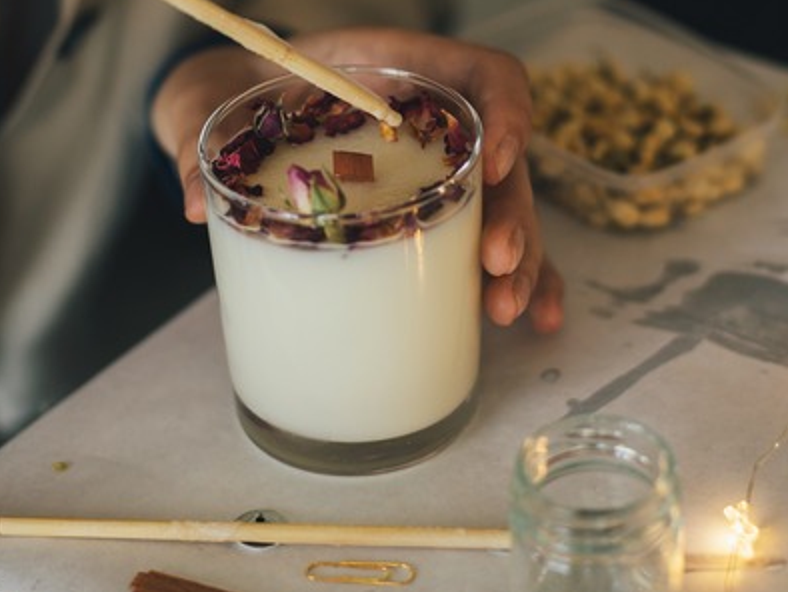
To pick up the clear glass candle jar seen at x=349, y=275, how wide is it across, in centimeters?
about 7.6 cm
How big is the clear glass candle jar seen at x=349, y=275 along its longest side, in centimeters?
about 11.7 cm
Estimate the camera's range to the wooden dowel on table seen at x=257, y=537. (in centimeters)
about 64.6 cm
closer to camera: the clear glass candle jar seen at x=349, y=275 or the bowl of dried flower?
the clear glass candle jar
